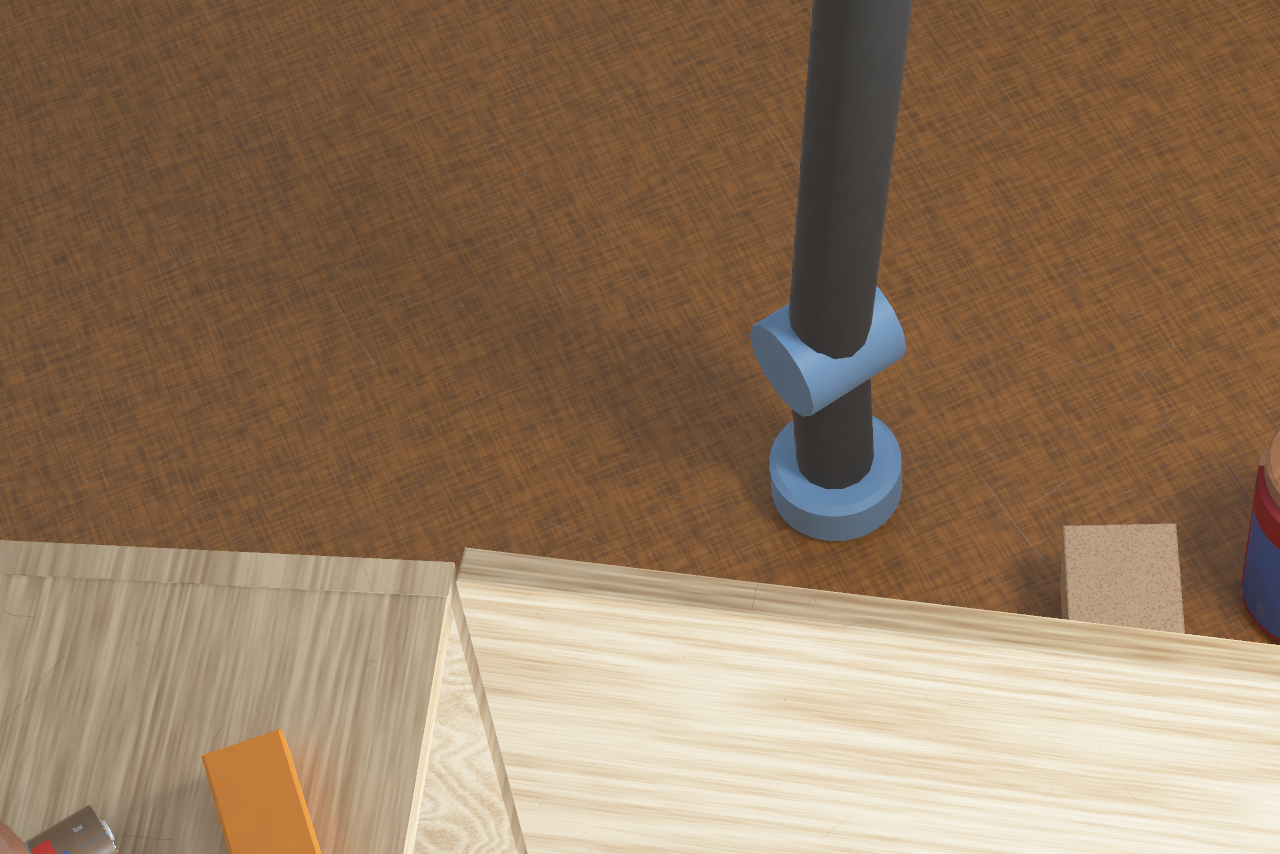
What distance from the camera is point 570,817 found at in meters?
1.18

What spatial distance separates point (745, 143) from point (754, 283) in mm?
114

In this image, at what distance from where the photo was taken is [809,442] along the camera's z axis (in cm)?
173.4

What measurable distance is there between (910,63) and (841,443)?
36.7cm

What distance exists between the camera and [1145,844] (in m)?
1.10

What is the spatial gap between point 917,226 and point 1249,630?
0.35 m

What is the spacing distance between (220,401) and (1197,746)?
38.16 inches

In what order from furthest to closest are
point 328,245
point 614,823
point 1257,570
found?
point 328,245 > point 1257,570 > point 614,823

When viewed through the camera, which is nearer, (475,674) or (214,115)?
(475,674)

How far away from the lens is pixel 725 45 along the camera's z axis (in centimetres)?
201.3

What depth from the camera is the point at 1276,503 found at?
5.334 feet

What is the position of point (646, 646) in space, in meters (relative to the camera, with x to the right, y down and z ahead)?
(0.002, 0.076, 1.052)

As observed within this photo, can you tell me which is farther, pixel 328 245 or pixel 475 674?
pixel 328 245

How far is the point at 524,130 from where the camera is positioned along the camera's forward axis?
6.517ft

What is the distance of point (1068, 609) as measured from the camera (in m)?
1.67

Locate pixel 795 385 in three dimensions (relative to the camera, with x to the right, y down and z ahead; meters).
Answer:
(0.086, -0.023, 1.667)

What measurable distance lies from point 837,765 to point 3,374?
3.128 feet

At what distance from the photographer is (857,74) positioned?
4.629 feet

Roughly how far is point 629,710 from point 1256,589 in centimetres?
70.0

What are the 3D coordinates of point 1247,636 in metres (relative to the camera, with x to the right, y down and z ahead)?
(0.347, 0.120, 1.726)

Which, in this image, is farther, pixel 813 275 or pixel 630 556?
pixel 630 556

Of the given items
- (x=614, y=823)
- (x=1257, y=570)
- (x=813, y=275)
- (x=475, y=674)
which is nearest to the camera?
(x=475, y=674)

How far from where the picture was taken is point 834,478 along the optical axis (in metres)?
1.76
